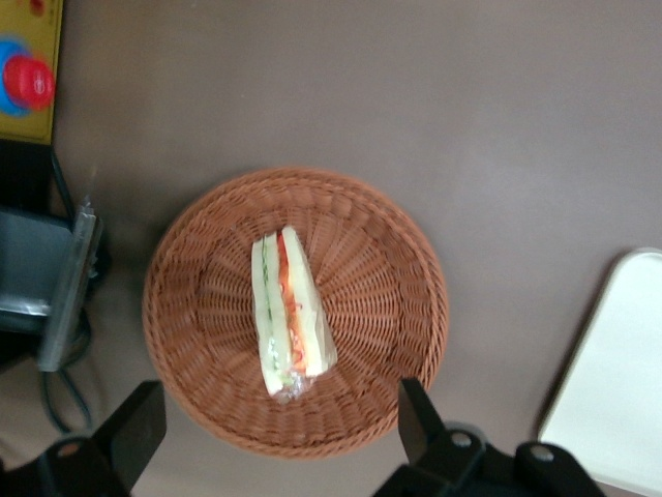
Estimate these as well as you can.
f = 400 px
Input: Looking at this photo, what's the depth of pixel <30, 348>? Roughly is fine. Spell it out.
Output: forty-one centimetres
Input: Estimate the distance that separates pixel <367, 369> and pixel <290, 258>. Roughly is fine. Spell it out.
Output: sixteen centimetres
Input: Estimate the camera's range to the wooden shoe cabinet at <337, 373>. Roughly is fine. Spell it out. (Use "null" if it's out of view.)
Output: null
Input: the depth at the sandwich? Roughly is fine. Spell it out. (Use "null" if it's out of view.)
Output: thirty-four centimetres
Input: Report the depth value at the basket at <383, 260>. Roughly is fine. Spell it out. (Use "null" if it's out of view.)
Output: forty-two centimetres
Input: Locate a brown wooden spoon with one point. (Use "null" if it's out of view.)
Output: null
